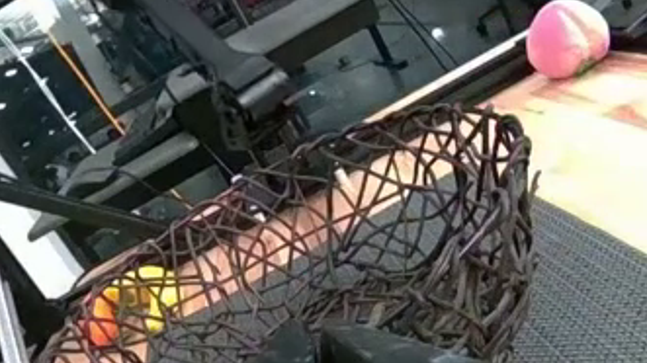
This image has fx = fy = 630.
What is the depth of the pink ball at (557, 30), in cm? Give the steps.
Real size: about 7.7 cm
Endpoints: (539, 12), (591, 64)
Size in the image = sqrt((591 - 539)^2 + (64 - 12)^2) = 74 px
Distance = focal length * real size / size in the image = 630 * 7.7 / 74 = 65.6 cm
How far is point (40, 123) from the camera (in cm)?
378.5
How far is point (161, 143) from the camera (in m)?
1.248
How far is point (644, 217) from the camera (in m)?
0.400
